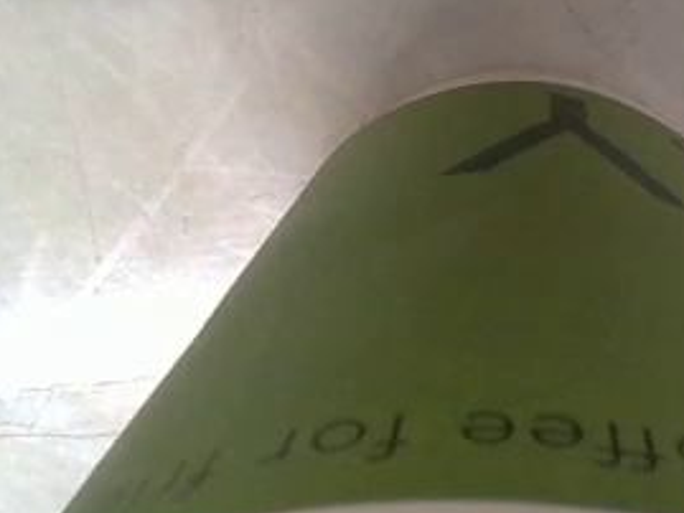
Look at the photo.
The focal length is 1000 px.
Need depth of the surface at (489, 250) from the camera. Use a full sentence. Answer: The surface at (489, 250) has a depth from the camera of 8.4cm.
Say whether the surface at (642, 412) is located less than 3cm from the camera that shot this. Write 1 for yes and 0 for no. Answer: 0
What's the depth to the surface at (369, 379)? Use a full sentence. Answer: From the look of it, the surface at (369, 379) is 7.1cm from the camera.
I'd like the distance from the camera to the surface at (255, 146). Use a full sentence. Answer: The distance from the camera to the surface at (255, 146) is 14.4cm.
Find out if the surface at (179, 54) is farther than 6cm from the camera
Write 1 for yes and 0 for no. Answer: 1
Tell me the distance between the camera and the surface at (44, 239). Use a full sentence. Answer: The surface at (44, 239) is at a depth of 15.9cm.
